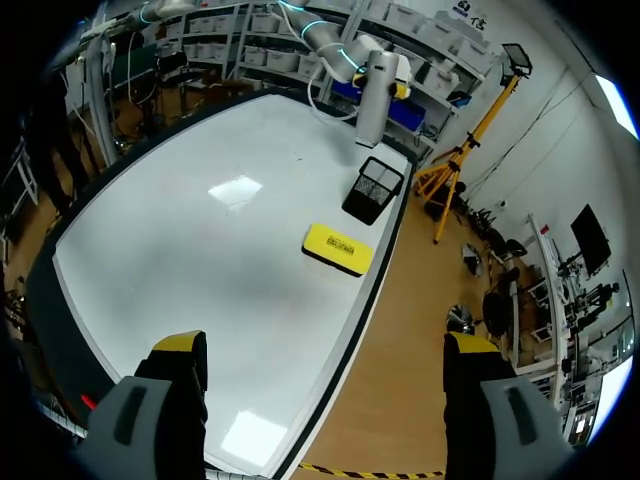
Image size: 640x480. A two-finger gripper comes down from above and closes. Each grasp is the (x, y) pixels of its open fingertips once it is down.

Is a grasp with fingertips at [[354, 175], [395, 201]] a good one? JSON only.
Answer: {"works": true}

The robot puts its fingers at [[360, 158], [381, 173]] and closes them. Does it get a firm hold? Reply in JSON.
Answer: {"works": false, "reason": "finger_hits_object"}

